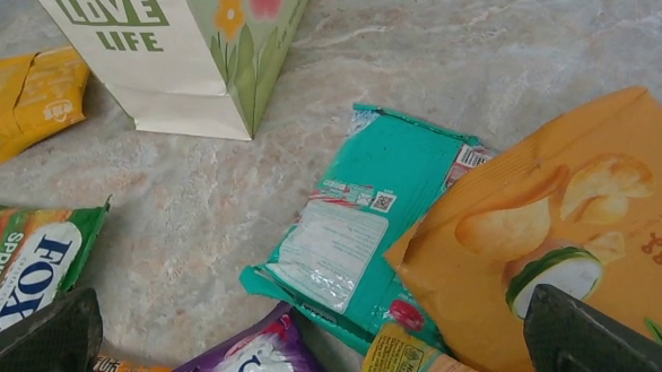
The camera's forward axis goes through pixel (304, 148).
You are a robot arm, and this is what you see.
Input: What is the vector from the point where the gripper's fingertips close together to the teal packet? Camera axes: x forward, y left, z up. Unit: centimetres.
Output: (17.2, -5.4, 2.8)
